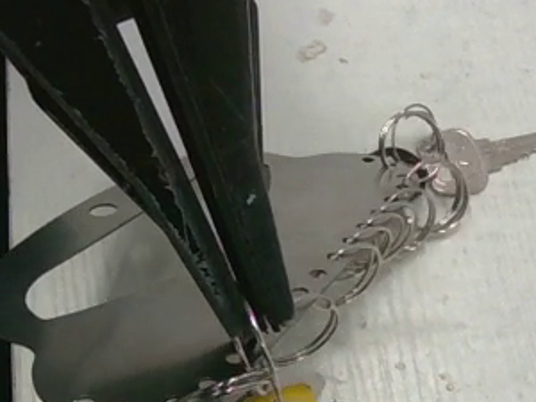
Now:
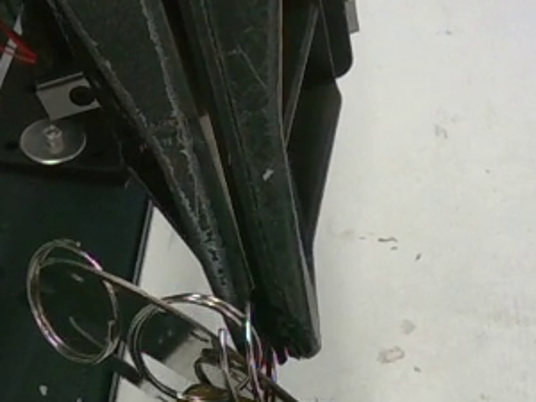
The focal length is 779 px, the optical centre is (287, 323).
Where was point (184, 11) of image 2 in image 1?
moved
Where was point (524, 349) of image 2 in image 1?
[461, 14]
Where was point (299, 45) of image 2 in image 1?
moved
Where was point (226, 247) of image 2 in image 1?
moved
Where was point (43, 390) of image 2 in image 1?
out of view
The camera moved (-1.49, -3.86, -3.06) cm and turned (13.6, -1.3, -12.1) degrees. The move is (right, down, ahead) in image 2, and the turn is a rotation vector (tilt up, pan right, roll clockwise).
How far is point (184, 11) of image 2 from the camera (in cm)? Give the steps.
In image 1: it moved, so can't triangulate
Depth ≈ 13.2 cm
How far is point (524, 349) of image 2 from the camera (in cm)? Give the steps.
In image 1: (461, 14)
Lens distortion: small
Without the rotation = (461, 14) rotated by (-13.6, 1.3, 12.1) degrees = (508, 253)
Parallax in y = 253 − 349 = -96 px
Pixels from centre = 253 − 323 = -70 px
Depth = (focal length × move down − pixels from centre × move ahead) / parallax = (779 × (-3.86) − (-70) × (-3.06)) / (-96) = (-3006.94 − 214.2) / (-96) = -3221.14 / (-96) = 33.6 cm
